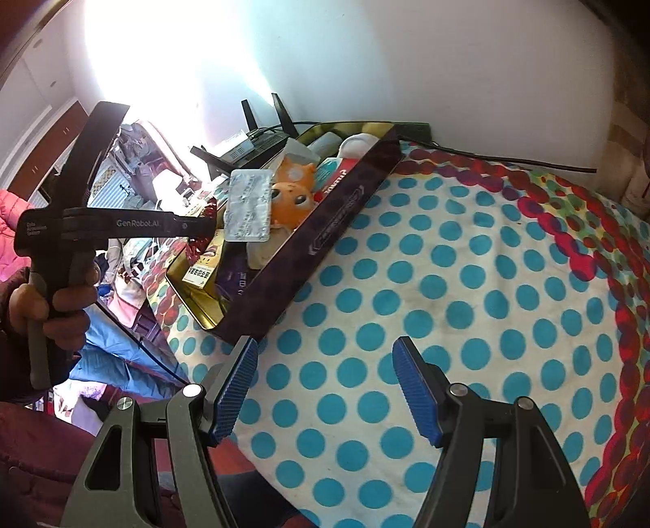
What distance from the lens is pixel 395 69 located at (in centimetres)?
25.7

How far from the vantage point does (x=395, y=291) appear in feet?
0.690

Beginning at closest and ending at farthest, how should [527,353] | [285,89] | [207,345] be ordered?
[527,353] < [207,345] < [285,89]

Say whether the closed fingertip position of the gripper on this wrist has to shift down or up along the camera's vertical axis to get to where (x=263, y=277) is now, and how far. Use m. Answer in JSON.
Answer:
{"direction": "up", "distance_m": 0.035}

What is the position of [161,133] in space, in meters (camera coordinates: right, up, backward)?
(-0.827, 0.725, -0.925)

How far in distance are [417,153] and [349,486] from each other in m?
0.394

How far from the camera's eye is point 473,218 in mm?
219

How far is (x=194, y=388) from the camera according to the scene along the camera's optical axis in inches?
2.87

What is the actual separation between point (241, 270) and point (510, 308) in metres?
0.251

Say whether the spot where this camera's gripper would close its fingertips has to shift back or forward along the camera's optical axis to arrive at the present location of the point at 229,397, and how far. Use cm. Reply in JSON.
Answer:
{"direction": "back", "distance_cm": 5.0}

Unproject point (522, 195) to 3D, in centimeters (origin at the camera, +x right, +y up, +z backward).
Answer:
(22.8, 9.2, -20.8)

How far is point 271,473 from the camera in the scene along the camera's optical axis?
152 millimetres

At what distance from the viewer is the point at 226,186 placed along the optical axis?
0.481m

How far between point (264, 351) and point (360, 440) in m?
0.120

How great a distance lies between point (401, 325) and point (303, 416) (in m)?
0.107

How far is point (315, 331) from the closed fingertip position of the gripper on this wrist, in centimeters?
8.9

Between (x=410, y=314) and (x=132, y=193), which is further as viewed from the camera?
(x=132, y=193)

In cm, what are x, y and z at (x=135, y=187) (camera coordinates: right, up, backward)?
(-195.0, 91.4, -192.7)

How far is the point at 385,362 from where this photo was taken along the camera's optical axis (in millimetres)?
180

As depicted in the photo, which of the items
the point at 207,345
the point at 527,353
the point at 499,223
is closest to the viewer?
the point at 527,353

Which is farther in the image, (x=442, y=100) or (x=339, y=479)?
(x=442, y=100)

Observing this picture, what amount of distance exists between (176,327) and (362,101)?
449 millimetres

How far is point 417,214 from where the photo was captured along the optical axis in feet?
0.824

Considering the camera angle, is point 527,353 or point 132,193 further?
point 132,193

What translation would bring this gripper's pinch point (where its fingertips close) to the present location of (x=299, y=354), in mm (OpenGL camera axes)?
(-22, -32, -80)

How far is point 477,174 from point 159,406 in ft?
1.178

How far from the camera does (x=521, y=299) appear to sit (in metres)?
0.158
